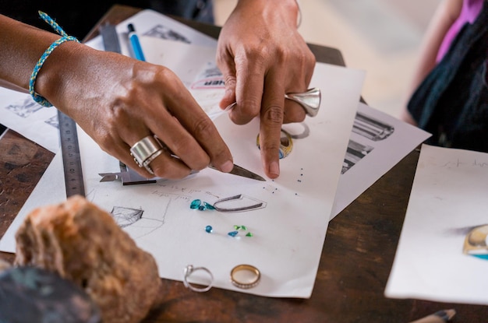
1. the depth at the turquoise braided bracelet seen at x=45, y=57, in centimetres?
53.2
